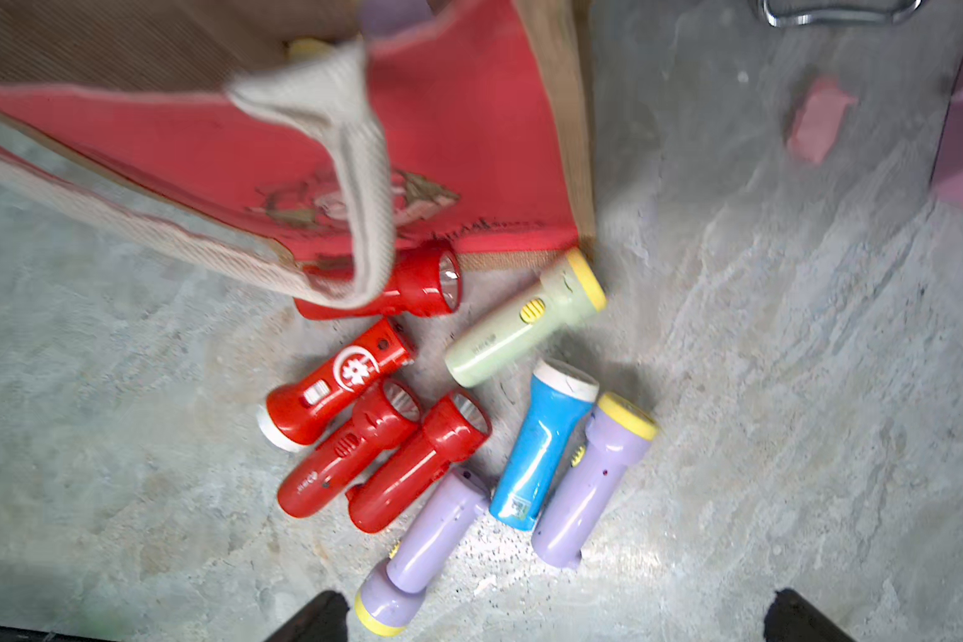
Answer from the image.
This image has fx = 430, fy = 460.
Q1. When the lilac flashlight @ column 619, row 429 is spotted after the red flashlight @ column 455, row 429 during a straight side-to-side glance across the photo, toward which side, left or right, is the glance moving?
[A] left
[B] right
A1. B

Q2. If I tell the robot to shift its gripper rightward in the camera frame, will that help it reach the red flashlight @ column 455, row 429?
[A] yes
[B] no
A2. B

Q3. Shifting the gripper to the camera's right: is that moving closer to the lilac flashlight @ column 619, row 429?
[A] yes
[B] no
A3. A

